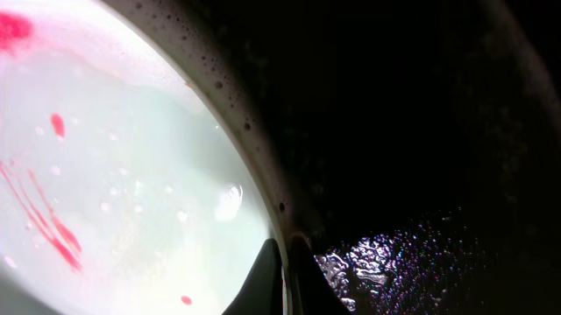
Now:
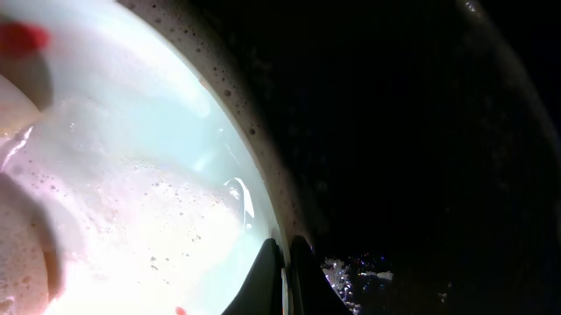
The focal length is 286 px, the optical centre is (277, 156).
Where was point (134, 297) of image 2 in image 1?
[129, 282]
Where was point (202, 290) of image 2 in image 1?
[181, 266]
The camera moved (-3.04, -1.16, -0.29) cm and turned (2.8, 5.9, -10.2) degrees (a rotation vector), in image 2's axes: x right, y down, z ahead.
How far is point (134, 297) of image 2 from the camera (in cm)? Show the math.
In image 1: (129, 282)
Lens distortion: small
Without the rotation = (129, 282) rotated by (-2.8, -5.9, 10.2) degrees = (62, 274)
Disparity in x = 62 - 134 = -72 px
Pixels from centre = 62 - 277 = -215 px
Depth = (focal length · move right - pixels from centre · move ahead) / disparity = (286 · (-3.04) - (-215) · (-0.29)) / (-72) = (-869.44 - 62.35) / (-72) = -931.79 / (-72) = 12.9 cm
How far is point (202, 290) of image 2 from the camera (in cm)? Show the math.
In image 1: (181, 266)
Lens distortion: small
Without the rotation = (181, 266) rotated by (-2.8, -5.9, 10.2) degrees = (124, 265)
Disparity in x = 124 - 202 = -78 px
Pixels from centre = 124 - 277 = -153 px
Depth = (focal length · move right - pixels from centre · move ahead) / disparity = (286 · (-3.04) - (-153) · (-0.29)) / (-78) = (-869.44 - 44.37) / (-78) = -913.81 / (-78) = 11.7 cm
